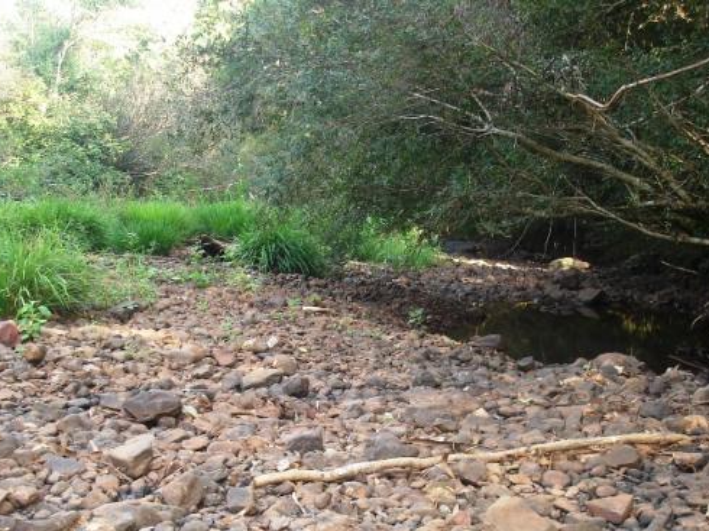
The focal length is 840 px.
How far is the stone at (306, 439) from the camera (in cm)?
300.4
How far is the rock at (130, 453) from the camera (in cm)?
269.9
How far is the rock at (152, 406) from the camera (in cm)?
322.5
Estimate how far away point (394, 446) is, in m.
2.908
